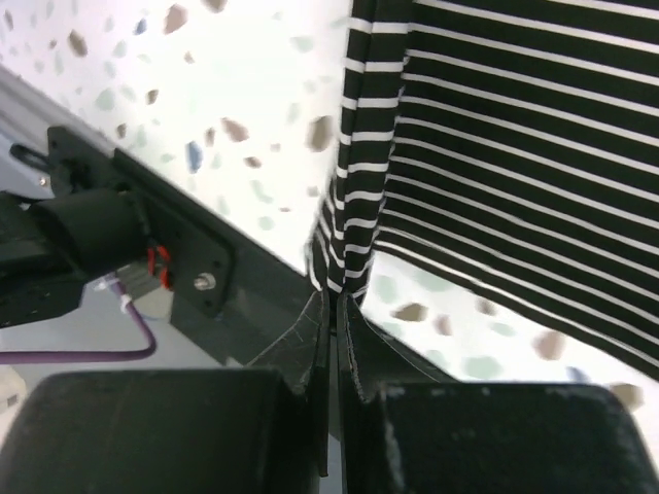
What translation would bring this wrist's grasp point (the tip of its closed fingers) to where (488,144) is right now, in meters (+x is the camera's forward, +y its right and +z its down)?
(0.032, 0.069, -0.067)

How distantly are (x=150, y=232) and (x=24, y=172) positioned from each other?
0.191m

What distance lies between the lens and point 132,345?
1.363 ft

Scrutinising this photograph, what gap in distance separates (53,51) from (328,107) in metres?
0.242

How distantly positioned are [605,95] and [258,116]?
17.1cm

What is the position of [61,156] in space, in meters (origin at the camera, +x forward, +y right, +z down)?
(0.334, -0.231, -0.081)

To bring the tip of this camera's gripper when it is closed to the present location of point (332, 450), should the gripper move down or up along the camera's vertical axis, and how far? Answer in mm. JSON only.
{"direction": "down", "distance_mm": 33}

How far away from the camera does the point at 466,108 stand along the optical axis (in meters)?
0.179

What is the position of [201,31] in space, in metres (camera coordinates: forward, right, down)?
(0.233, -0.079, -0.129)

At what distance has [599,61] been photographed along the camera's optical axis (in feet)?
0.494

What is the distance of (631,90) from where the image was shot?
0.149 m

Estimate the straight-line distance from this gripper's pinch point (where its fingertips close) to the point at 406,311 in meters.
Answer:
0.101

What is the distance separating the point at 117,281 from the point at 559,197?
0.359 m

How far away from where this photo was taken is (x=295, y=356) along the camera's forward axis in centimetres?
8.6

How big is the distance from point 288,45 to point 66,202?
182mm

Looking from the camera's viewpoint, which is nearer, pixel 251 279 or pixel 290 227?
pixel 290 227

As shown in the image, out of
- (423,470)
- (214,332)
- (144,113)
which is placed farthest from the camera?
(214,332)

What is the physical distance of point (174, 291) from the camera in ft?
1.081

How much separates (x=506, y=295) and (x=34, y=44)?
0.384 m

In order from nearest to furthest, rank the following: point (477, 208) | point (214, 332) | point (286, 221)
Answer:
point (477, 208) → point (286, 221) → point (214, 332)

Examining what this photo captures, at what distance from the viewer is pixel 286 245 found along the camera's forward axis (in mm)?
264

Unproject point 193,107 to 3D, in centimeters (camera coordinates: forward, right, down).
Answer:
(25.7, -9.3, -9.3)

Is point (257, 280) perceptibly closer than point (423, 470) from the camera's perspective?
No

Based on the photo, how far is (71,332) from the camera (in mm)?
473

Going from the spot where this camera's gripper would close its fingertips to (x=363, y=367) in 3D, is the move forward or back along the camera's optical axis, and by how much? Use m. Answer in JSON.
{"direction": "back", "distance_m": 0.070}

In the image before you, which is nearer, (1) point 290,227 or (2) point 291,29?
(2) point 291,29

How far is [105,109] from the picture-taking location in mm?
299
